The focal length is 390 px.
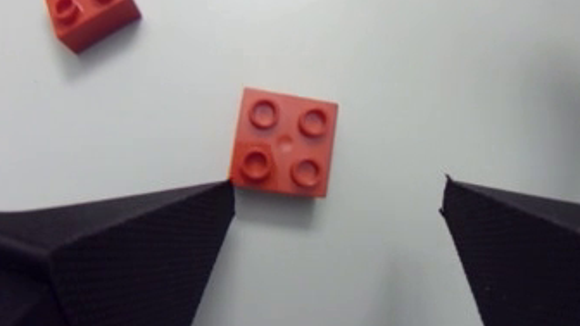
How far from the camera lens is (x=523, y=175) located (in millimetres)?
154

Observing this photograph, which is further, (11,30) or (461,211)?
(11,30)

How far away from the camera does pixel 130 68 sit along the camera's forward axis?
0.446 ft

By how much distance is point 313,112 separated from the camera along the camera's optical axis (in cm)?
12.3

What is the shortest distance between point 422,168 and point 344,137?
3.4 cm

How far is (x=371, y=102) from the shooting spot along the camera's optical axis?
14.6 cm

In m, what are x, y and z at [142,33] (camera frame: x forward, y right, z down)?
(0.137, -0.058, -0.047)

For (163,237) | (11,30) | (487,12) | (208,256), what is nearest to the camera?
(163,237)

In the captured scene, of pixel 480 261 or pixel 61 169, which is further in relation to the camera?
pixel 61 169

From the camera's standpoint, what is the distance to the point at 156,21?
0.451 ft

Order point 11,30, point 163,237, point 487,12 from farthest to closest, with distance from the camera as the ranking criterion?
point 487,12, point 11,30, point 163,237

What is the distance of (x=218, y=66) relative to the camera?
14.0 centimetres

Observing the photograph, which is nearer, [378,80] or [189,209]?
[189,209]

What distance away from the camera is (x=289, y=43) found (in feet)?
0.471

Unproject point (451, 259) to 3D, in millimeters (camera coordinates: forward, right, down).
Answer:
(148, 64, 42)

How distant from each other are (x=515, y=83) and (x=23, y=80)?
0.700 ft

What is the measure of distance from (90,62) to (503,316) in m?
0.155

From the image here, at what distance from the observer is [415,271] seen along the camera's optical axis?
5.76 inches

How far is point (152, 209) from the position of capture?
0.076 m

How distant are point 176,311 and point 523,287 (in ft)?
0.254

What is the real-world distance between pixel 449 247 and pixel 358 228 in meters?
0.040

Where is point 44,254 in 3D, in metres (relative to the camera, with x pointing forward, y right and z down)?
(0.048, -0.035, 0.015)

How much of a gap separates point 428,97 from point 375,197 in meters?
0.046
